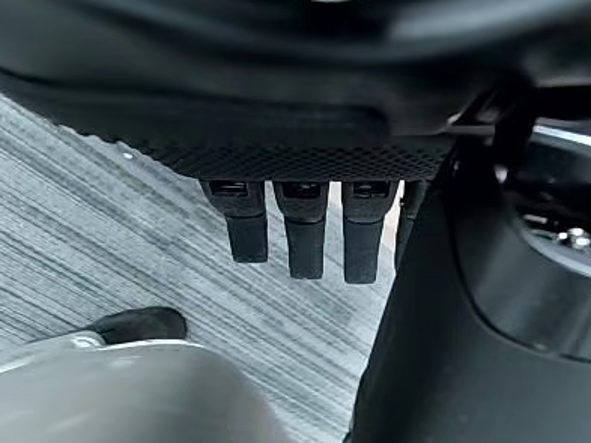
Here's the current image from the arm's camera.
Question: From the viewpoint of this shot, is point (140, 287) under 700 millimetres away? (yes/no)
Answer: Yes

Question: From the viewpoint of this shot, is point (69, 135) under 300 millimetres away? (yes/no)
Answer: No

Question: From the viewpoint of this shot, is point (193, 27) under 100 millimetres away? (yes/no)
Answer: Yes

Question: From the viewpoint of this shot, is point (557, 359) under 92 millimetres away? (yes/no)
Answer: Yes

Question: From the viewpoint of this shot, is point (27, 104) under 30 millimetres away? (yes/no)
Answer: No

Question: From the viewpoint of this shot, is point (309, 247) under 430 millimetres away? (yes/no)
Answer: Yes

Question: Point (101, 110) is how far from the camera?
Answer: About 64 millimetres

